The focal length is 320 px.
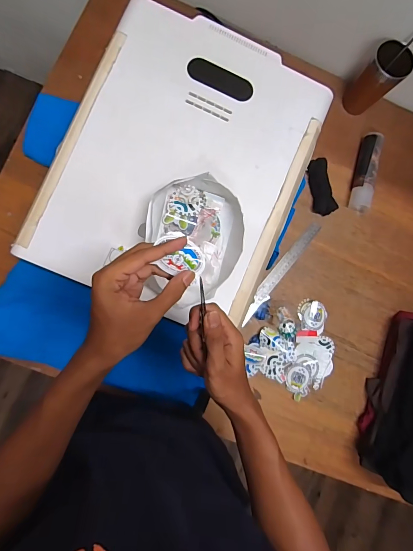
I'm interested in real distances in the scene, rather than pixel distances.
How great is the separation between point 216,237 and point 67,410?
0.33 metres

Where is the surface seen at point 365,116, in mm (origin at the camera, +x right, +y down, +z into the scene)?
(398, -397, 800)

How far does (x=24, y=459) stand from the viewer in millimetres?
321

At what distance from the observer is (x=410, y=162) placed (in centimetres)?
78.2

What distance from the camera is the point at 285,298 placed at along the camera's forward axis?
2.398 feet

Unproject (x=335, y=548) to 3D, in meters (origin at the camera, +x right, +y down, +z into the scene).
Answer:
(0.600, 1.269, 1.484)

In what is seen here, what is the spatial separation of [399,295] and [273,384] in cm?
37.2

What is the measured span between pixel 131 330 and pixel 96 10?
756 mm

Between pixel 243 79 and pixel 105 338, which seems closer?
pixel 105 338

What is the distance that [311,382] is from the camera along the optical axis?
726 millimetres

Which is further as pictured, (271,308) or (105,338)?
(271,308)

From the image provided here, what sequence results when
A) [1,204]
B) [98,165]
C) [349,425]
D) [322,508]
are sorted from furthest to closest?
1. [322,508]
2. [349,425]
3. [1,204]
4. [98,165]

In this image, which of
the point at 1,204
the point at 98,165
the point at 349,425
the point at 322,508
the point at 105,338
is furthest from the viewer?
the point at 322,508

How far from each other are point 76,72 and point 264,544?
90.0 cm

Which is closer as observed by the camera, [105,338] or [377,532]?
[105,338]

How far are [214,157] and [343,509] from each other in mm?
1724

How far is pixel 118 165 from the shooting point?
0.54m

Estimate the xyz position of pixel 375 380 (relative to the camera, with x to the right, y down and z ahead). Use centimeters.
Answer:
(38.4, 23.7, 72.6)

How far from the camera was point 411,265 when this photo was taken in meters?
0.78

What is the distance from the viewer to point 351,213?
0.76m

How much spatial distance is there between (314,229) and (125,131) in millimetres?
460

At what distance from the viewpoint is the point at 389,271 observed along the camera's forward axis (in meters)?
0.76

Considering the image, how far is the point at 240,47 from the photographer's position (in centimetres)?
57.5
